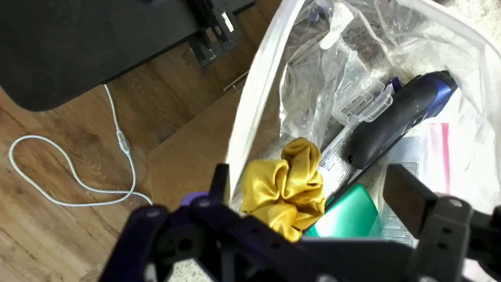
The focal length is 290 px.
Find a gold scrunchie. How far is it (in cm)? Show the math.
Pixel: (282, 182)
Opposite edges: (252, 161), (324, 206)
Size in pixels = √((324 − 252)² + (206 − 161)²) = 85 px
Actual size ≈ 6.5 cm
Distance = focal length × actual size / size in pixels = 290 × 6.5 / 85 = 22.2 cm
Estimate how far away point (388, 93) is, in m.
0.298
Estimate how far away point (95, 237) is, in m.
1.014
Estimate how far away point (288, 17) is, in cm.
18.6
